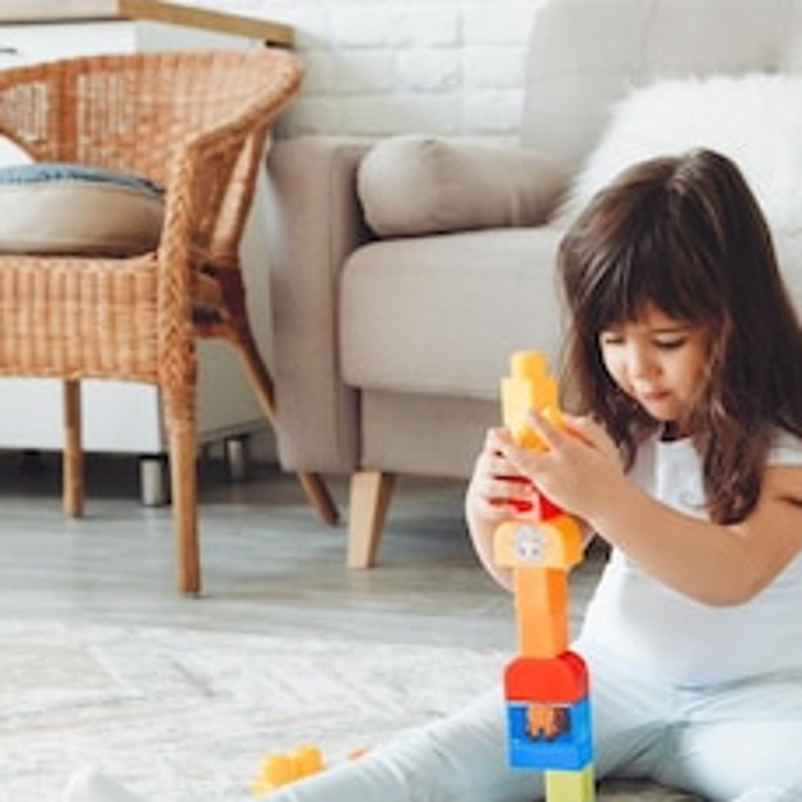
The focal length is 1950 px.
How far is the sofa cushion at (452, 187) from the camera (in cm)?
256.4
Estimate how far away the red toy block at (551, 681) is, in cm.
139.3
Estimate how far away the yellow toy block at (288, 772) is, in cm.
161.7
